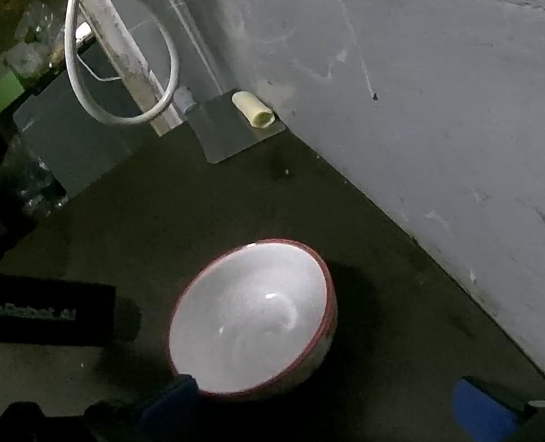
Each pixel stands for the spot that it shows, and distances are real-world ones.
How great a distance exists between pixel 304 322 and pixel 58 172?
115.9 centimetres

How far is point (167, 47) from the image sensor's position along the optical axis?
0.673 metres

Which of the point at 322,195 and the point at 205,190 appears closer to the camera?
the point at 322,195

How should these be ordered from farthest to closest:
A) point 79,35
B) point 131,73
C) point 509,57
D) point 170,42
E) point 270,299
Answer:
point 79,35 → point 131,73 → point 170,42 → point 270,299 → point 509,57

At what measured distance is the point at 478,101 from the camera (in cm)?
9.8

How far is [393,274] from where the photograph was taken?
7.91 inches

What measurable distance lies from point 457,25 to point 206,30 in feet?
1.483

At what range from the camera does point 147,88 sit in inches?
28.85

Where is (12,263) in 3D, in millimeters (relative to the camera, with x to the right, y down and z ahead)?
(-352, 43, 469)

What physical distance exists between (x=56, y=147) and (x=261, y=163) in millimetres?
969

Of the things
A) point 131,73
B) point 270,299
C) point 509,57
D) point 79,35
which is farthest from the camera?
point 79,35

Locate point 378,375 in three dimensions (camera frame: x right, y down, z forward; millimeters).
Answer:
(45, 67, 165)

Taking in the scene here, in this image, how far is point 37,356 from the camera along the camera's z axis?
295 mm

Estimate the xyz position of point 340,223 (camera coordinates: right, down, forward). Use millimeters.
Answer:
(41, 1, 246)

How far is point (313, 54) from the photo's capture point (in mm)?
199

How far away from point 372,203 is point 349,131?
5.3cm

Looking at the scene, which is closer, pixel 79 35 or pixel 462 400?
pixel 462 400

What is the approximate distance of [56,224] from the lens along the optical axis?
1.561 feet

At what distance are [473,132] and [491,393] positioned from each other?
0.254ft

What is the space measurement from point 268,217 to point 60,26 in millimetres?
1896

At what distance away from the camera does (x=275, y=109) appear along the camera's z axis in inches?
14.97

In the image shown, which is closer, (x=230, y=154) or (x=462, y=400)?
(x=462, y=400)

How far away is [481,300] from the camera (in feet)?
0.534
